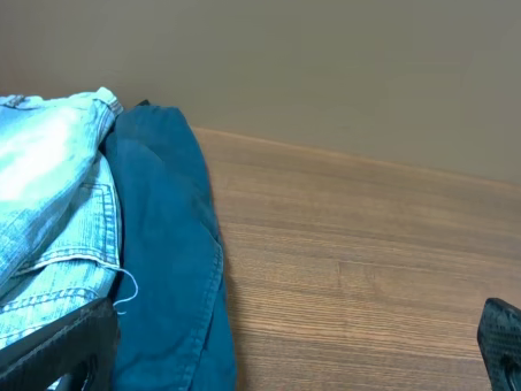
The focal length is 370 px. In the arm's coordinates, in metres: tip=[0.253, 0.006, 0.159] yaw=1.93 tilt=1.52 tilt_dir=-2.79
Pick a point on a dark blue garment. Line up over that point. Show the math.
Dark blue garment: pixel (175, 351)
Where the gripper would land: below the picture
Offset right in the picture ~ -0.048 m
Offset up in the picture ~ 0.076 m
Picture right, in the arm's axes = (cos(yaw), sin(yaw)) = (cos(1.93), sin(1.93)) = (-0.352, 0.936)
Picture up, in the arm's axes = (-sin(yaw), cos(yaw)) = (-0.936, -0.352)
Move = offset right * picture right + offset up * picture up = -0.048 * (-0.352, 0.936) + 0.076 * (-0.936, -0.352) = (-0.054, -0.072) m
Goal = tip + move = (0.253, 0.006) + (-0.054, -0.072) = (0.199, -0.066) m
Distance to move = sqrt((-0.054)**2 + (-0.072)**2) = 0.090 m
Lined up before the move (within 0.02 m)? 0.090 >= 0.02, so no
